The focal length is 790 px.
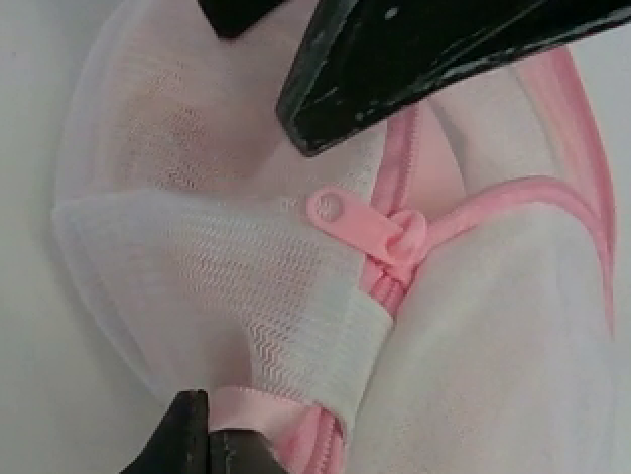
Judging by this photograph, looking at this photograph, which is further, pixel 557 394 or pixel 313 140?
pixel 557 394

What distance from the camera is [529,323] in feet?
0.556

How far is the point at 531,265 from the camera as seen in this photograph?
0.170 m

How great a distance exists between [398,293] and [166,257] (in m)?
0.044

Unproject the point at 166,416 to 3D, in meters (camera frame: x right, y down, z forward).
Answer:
(-0.024, 0.029, 0.125)

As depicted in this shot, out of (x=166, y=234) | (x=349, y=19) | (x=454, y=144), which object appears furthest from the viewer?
(x=454, y=144)

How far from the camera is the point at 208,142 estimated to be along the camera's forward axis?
0.539 ft

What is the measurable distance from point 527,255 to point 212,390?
0.237ft

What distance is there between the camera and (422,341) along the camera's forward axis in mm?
154

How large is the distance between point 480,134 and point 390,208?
32 mm

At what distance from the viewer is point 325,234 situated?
14.6cm

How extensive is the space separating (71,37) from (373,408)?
0.573 ft

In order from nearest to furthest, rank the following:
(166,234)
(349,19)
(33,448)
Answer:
(349,19) → (166,234) → (33,448)

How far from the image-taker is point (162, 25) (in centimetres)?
17.7

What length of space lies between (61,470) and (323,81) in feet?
0.465

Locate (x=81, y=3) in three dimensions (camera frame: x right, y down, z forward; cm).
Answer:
(-7.9, -7.9, 26.5)

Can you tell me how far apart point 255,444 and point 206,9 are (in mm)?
92

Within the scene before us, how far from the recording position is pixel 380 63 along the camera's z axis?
12.9 centimetres

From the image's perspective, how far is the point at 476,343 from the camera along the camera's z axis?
162mm

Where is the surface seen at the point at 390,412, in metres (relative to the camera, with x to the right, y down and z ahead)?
(0.014, 0.033, 0.150)

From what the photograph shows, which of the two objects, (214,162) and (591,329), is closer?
(214,162)

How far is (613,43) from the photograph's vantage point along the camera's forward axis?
35.6 centimetres

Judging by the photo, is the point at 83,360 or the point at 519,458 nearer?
the point at 519,458
